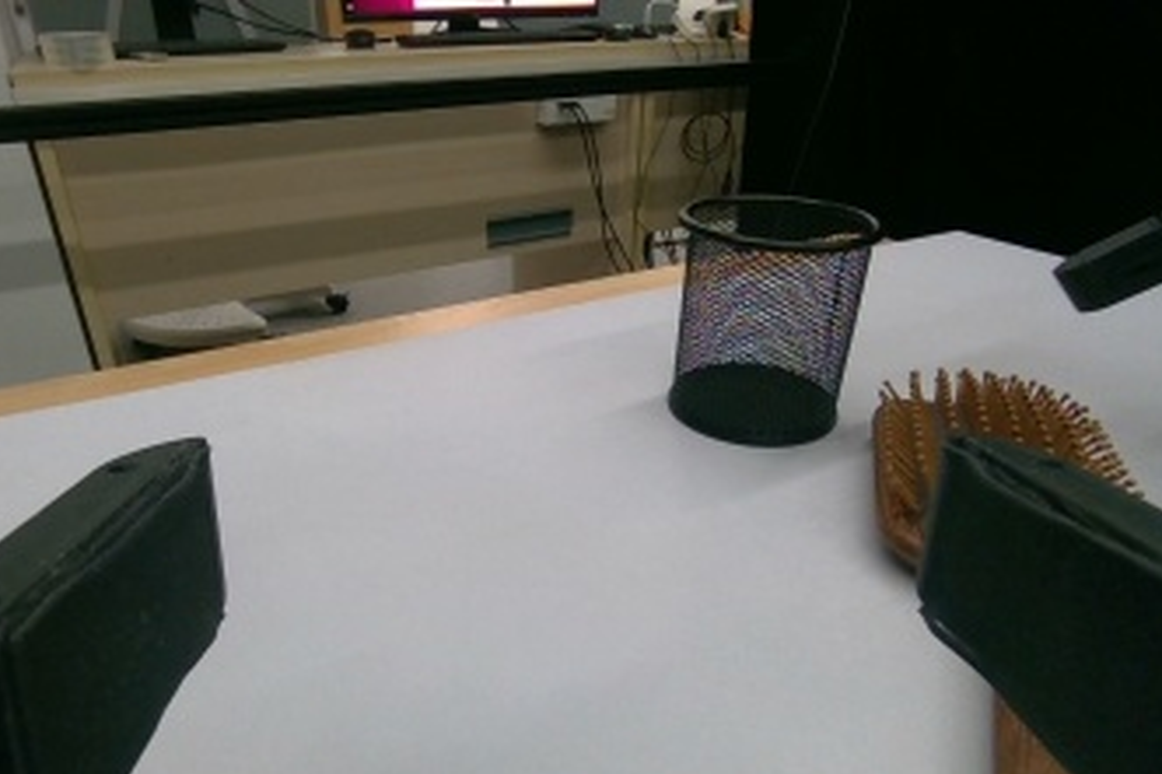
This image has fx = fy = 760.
How long is the cup at pixel x=775, y=246 from one end to the other? Measure in cm.
12.5 cm.
The cup at pixel x=775, y=246: how wide? Measure in cm.
7.5 cm.
